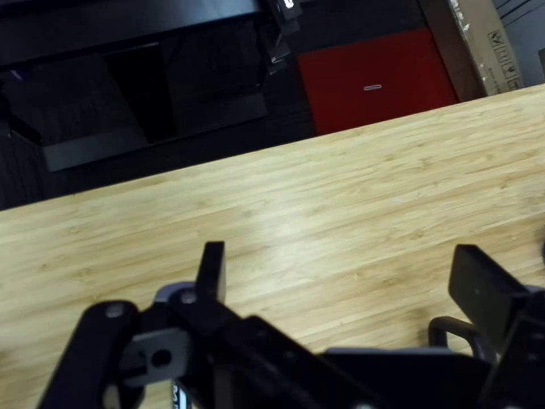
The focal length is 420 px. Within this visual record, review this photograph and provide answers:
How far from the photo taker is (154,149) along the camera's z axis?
3.917 feet

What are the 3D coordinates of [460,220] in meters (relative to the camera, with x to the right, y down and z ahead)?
(0.206, 0.017, 0.462)

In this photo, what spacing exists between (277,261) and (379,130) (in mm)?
178

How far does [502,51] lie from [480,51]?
0.233 ft

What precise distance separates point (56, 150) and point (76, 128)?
95 mm

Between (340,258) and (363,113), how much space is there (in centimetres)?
96.9

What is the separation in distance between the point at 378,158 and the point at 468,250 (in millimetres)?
310

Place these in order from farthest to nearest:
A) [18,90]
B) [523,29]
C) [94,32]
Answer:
[523,29] → [18,90] → [94,32]

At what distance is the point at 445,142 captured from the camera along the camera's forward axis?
463mm

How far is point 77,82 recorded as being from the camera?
117.8cm

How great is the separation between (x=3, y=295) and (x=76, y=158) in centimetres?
81.3

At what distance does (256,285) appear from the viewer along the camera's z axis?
42.3cm

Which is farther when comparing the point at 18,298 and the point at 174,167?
the point at 174,167

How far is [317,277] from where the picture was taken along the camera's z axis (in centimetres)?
43.4

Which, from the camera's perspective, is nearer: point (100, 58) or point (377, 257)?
point (377, 257)

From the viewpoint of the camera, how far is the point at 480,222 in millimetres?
465

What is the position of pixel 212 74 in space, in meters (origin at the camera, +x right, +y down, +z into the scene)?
(-0.180, -0.387, 1.236)

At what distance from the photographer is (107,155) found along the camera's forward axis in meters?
1.13

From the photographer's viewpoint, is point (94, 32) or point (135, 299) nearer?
point (94, 32)

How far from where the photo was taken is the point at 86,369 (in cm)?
8.6

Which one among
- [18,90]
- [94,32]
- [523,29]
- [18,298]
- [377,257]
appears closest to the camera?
[94,32]

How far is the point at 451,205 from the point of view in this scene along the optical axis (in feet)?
1.51

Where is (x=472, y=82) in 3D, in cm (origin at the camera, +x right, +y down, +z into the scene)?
(61.4, -37.7, 129.9)
